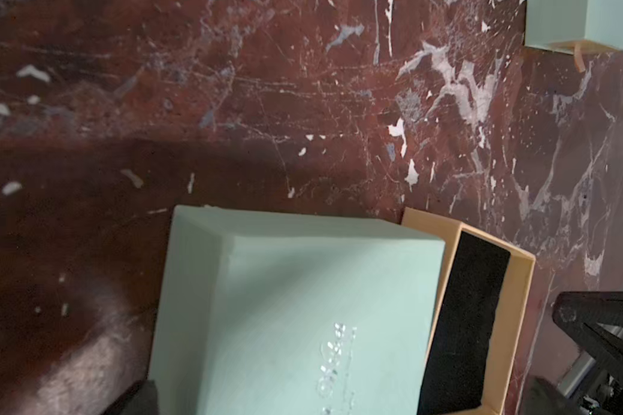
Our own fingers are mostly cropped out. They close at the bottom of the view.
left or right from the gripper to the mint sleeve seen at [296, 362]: left
